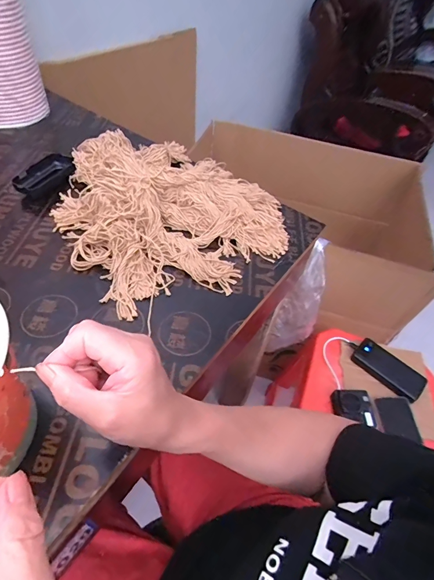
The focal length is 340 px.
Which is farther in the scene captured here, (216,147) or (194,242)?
(216,147)

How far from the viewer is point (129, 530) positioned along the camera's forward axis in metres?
0.49

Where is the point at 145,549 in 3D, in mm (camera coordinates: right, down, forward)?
(-98, 358, 467)

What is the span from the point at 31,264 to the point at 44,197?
14.2 centimetres

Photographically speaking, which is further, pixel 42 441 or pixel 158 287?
pixel 158 287

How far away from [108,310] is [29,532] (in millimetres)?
283

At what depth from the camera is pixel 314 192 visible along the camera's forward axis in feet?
3.87

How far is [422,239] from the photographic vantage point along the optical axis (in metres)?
1.21

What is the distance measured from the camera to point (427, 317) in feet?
5.26

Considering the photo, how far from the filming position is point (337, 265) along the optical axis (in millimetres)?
781

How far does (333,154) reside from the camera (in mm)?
1017

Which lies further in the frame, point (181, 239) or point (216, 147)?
point (216, 147)

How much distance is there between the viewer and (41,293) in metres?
0.43

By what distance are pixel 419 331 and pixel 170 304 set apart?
1.50 meters

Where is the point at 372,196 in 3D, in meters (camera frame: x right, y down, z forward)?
(0.505, -0.305, 1.100)

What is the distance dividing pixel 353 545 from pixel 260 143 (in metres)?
1.08

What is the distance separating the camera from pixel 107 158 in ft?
1.80

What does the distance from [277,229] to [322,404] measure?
0.43 metres

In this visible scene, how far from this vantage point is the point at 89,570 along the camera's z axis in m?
0.44

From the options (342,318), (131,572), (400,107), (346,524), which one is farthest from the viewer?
(400,107)

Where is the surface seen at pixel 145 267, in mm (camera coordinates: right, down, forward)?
(-98, -31, 462)

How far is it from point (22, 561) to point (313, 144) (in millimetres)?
1078

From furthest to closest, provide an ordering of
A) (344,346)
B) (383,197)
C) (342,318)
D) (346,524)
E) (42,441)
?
(383,197) → (342,318) → (344,346) → (42,441) → (346,524)
